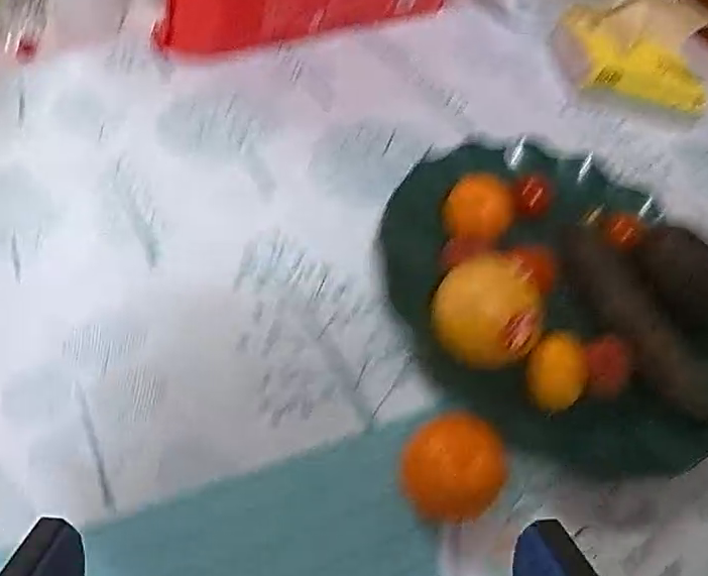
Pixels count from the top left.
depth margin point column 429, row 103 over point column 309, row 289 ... 13.2 cm
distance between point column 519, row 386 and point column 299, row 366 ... 11.5 cm
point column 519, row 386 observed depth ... 31.2 cm
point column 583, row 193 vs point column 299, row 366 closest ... point column 299, row 366
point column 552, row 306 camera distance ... 35.1 cm
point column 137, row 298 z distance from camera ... 31.7 cm
